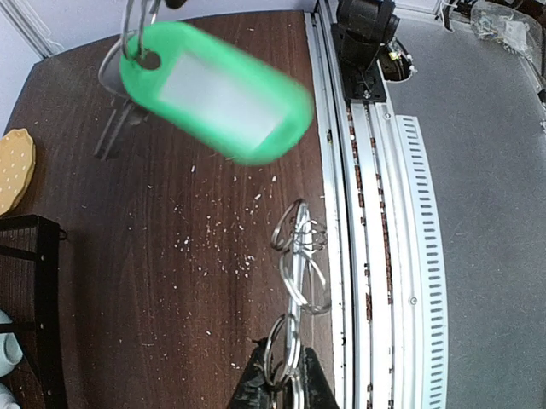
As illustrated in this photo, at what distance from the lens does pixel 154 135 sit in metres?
0.409

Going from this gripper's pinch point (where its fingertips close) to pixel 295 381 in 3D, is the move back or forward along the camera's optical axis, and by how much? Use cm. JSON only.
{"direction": "back", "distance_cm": 2.4}

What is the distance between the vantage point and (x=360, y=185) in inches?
15.07

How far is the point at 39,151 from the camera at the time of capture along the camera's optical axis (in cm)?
41.1

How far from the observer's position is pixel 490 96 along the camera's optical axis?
42.9 centimetres

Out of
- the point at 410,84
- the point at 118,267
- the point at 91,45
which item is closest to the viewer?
the point at 118,267

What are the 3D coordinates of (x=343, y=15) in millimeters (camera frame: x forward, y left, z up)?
(322, -85, 269)

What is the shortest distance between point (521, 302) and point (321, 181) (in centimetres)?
37.5

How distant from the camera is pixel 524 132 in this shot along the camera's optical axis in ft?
1.336

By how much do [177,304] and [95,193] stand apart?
0.720 ft

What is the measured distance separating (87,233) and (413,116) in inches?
21.32

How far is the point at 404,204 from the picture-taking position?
371 millimetres

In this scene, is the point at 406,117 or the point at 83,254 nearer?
the point at 83,254

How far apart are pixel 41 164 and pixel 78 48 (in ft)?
1.053

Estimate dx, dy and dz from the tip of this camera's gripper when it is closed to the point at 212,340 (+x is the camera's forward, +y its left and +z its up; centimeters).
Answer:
(23.4, 8.6, -10.7)

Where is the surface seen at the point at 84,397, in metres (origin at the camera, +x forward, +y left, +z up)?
(0.297, 0.295, -0.276)

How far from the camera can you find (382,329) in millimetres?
328

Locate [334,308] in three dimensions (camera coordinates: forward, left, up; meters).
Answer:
(0.339, -0.067, -0.118)

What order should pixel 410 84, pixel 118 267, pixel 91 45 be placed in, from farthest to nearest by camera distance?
pixel 91 45 > pixel 410 84 > pixel 118 267

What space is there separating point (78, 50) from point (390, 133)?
0.704 m

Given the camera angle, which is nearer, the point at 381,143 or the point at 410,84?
the point at 381,143

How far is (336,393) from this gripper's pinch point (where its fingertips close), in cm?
28.4

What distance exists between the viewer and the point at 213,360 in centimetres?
32.1

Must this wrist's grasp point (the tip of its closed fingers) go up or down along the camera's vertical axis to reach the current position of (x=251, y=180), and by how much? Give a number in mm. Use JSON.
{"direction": "up", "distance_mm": 97}

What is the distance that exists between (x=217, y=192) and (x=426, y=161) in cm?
30.8

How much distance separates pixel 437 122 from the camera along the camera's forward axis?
0.409 meters
